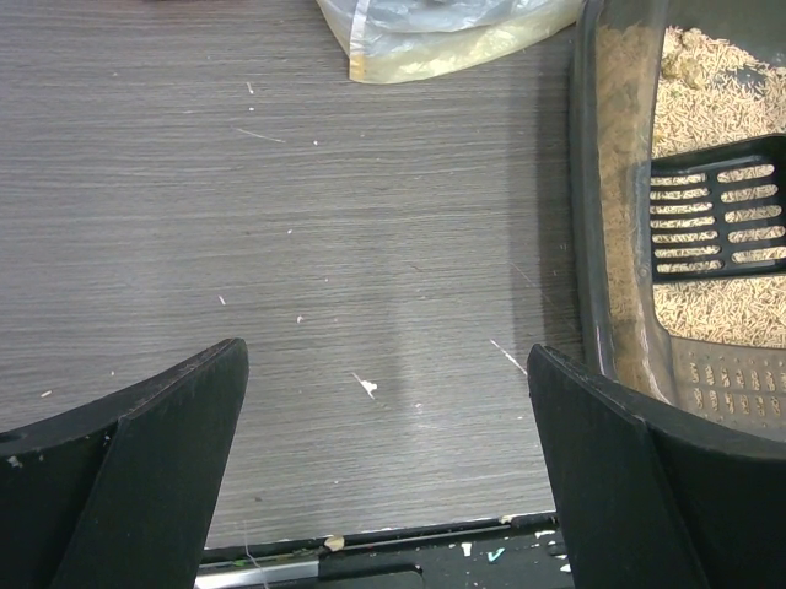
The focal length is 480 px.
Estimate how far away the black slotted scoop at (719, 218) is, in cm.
37.2
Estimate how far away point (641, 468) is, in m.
0.082
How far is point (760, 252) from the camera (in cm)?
36.5
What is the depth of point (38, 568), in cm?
6.6
